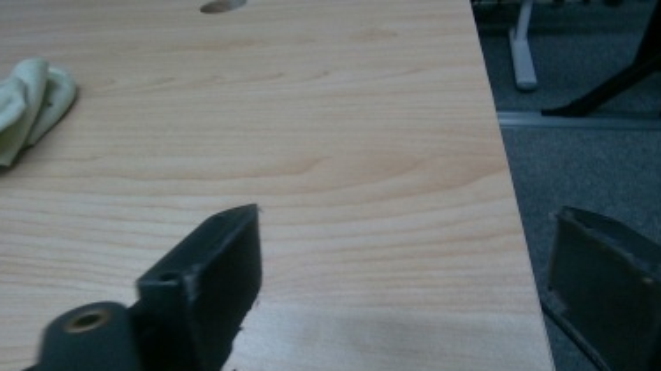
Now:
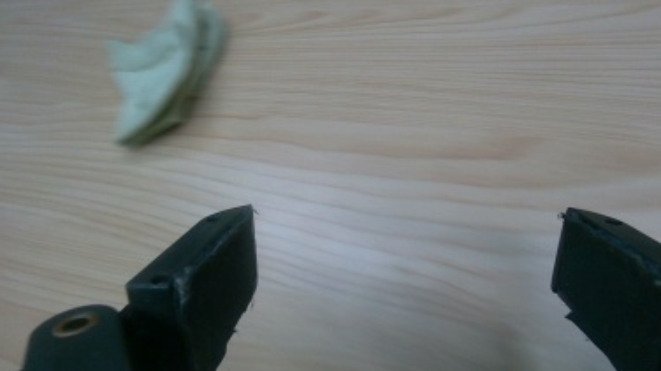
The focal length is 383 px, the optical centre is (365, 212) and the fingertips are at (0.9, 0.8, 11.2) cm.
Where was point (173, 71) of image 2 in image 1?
[5, 119]
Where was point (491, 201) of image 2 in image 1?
[282, 204]
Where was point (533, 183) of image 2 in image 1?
[317, 189]
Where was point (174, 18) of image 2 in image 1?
[16, 76]
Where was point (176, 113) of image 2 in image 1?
[6, 158]
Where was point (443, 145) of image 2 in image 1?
[250, 167]
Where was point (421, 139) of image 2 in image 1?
[233, 165]
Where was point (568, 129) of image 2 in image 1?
[349, 150]
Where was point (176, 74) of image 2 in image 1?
[7, 121]
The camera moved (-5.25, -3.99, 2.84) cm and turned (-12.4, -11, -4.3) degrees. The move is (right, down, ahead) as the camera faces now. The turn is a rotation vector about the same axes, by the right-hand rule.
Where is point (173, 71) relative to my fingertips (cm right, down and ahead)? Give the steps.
In image 1: (5, 119)
Lens distortion: small
With the camera's turn undone = (5, 119) rotated by (12.4, 11, 4.3) degrees = (112, 23)
Disparity in x = 112 - 173 = -61 px
Pixels from centre = 112 - 365 = -253 px
Depth = (focal length · move right - pixels from centre · move ahead) / disparity = (383 · (-5.25) - (-253) · 2.84) / (-61) = (-2010.75 - (-718.52)) / (-61) = -1292.23 / (-61) = 21.2 cm
Right of the camera = (x - centre x) · depth / focal length = (173 - 365) · 21.2 / 383 = -10.6 cm
Down from the camera = (y - centre y) · depth / focal length = (71 - 212) · 21.2 / 383 = -7.8 cm
From the fingertips = (right, down, depth) - fingertips = (-10.6, -7.8, 21.2) - (0.9, 0.8, 11.2) = (-11.5, -8.6, 10.0) cm
Between the fingers? no
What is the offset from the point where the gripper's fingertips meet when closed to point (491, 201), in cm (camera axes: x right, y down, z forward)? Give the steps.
In image 1: (282, 204)
Lens distortion: small
With the camera's turn undone = (282, 204) rotated by (12.4, 11, 4.3) degrees = (360, 117)
Disparity in x = 360 - 491 = -131 px
Pixels from centre = 360 - 365 = -5 px
Depth = (focal length · move right - pixels from centre · move ahead) / disparity = (383 · (-5.25) - (-5) · 2.84) / (-131) = (-2010.75 - (-14.2)) / (-131) = -1996.55 / (-131) = 15.2 cm
Right of the camera = (x - centre x) · depth / focal length = (491 - 365) · 15.2 / 383 = 5.0 cm
Down from the camera = (y - centre y) · depth / focal length = (201 - 212) · 15.2 / 383 = -0.4 cm
From the fingertips = (right, down, depth) - fingertips = (5.0, -0.4, 15.2) - (0.9, 0.8, 11.2) = (4.1, -1.2, 4.0) cm
Between the fingers? no
